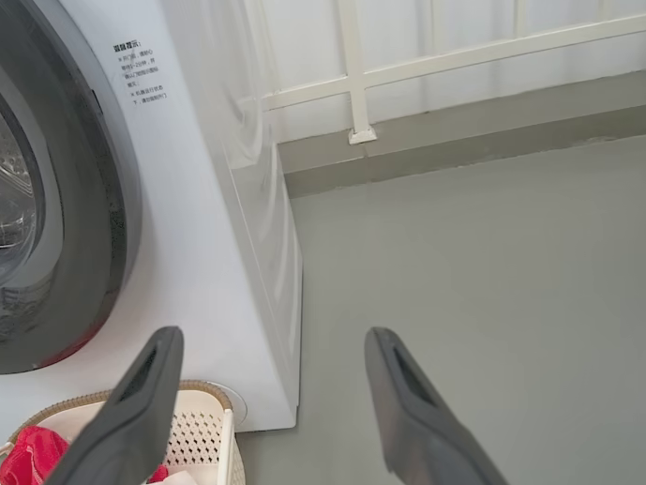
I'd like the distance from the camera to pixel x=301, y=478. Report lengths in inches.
Close to 22.8 in.

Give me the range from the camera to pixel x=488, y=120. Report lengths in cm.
It's 136.3 cm away.

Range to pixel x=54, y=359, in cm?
It's 47.9 cm away.

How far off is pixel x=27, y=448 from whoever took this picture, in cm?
I'd say 49.4 cm.

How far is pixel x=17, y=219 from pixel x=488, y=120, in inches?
The distance is about 47.6 in.

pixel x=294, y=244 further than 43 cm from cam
Yes

